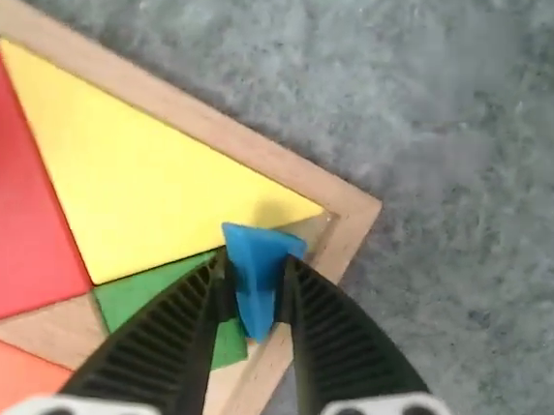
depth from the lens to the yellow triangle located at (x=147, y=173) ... 120 millimeters
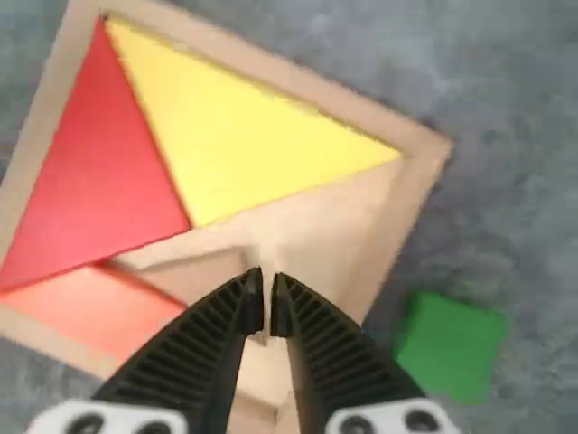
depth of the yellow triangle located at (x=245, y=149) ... 132 millimeters
